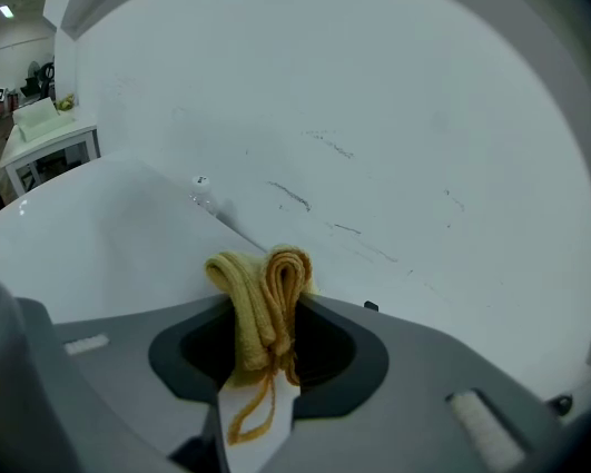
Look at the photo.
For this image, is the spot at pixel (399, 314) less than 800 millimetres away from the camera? yes
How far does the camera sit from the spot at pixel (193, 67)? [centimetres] I'd say 17.3 centimetres.
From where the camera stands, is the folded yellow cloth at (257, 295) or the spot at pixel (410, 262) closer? the folded yellow cloth at (257, 295)
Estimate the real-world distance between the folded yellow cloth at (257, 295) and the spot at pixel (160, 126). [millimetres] About 448 millimetres, straight-line.
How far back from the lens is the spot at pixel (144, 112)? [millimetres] 257 millimetres.
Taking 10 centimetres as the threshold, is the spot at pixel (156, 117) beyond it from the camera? yes
